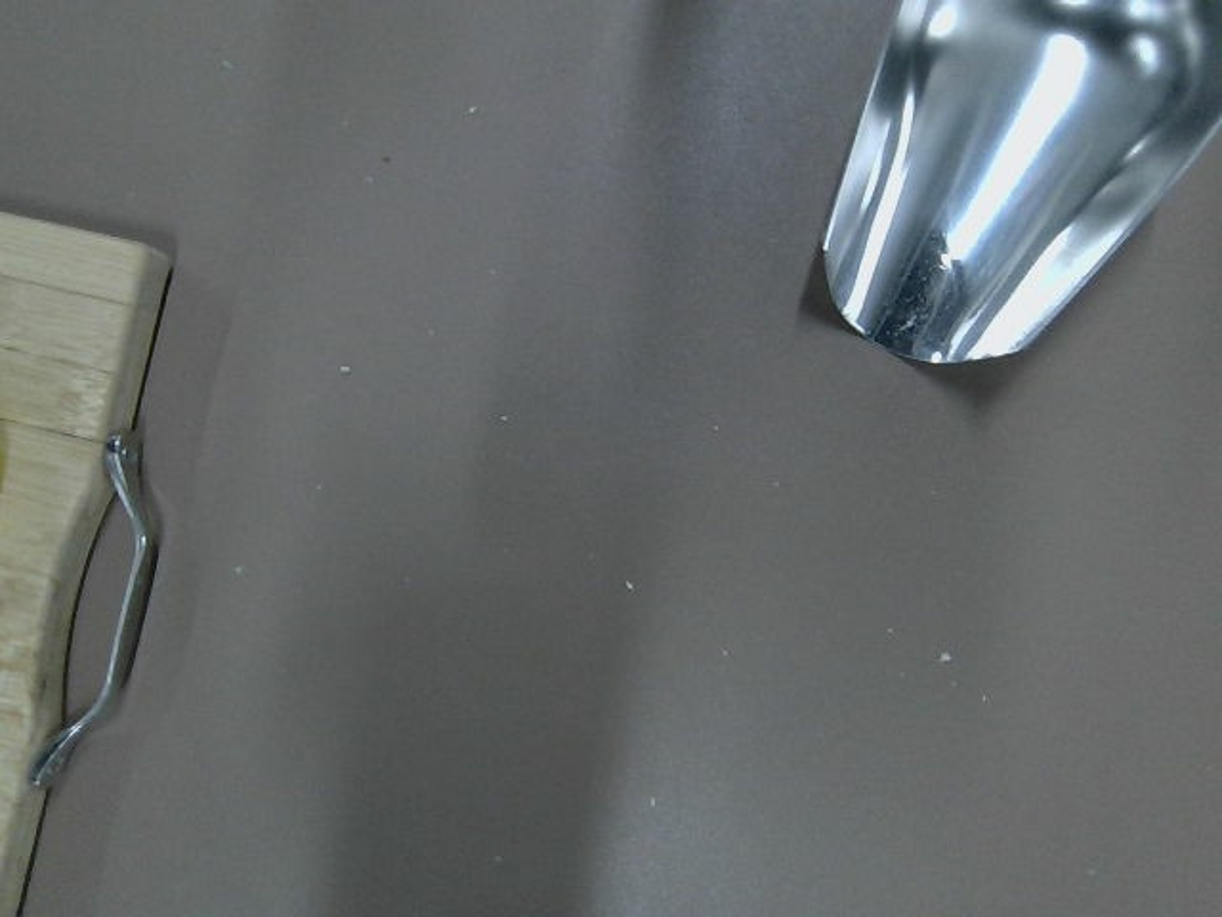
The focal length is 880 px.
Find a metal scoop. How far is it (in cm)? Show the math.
Pixel: (995, 170)
Edges: (841, 182), (1173, 182)
Apparent size = 1173 - 841 = 332 px
True size ≈ 9.7 cm
Distance from the camera = focal length · true size / apparent size = 880 · 9.7 / 332 = 25.7 cm
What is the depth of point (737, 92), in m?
0.294
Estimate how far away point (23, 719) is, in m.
0.282
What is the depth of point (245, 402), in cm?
29.8
